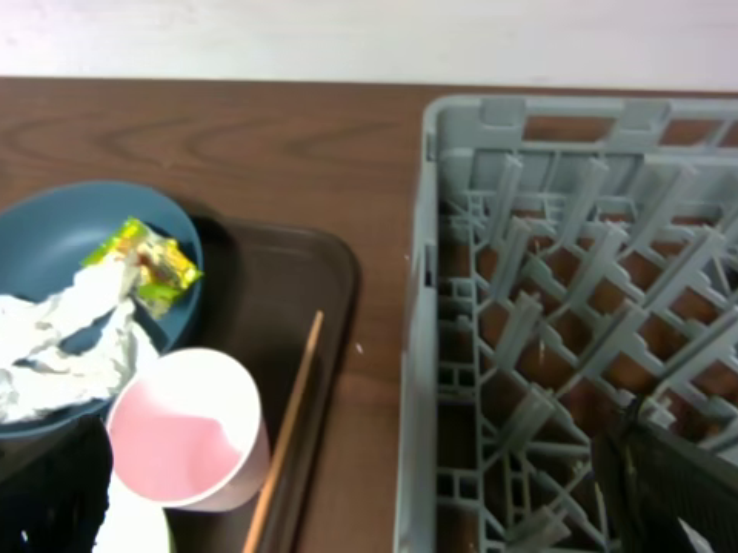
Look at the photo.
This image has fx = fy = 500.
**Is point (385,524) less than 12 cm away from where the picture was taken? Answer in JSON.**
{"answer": false}

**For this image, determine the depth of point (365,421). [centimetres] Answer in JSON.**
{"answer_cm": 32.2}

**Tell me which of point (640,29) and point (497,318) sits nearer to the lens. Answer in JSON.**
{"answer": "point (497,318)"}

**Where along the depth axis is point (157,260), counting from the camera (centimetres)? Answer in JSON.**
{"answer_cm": 33.7}

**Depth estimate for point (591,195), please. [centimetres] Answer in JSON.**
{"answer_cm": 34.1}

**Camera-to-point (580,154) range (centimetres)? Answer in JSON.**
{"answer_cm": 37.9}

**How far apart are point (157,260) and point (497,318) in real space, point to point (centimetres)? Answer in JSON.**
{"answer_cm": 23.9}

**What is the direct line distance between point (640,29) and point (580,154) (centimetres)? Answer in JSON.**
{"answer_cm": 17.8}

